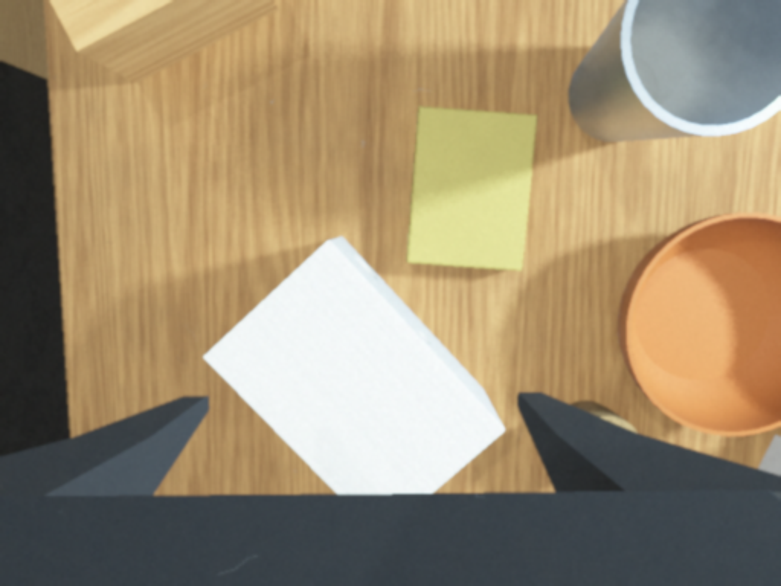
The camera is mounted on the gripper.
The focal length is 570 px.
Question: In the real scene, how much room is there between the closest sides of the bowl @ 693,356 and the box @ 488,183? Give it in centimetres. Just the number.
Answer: 4.9

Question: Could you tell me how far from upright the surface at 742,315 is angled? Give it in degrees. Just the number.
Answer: 90

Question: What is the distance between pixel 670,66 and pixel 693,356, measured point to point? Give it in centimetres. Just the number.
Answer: 14.6

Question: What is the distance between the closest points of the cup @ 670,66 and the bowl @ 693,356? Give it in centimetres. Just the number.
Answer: 4.2

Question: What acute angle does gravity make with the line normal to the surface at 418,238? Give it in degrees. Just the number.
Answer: 1

